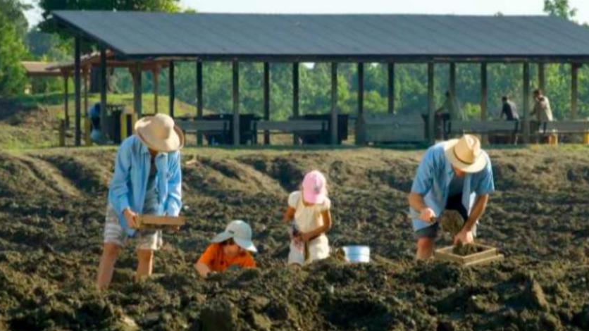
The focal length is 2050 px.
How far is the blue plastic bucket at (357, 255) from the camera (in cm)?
1798.4
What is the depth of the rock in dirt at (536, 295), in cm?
1350.0
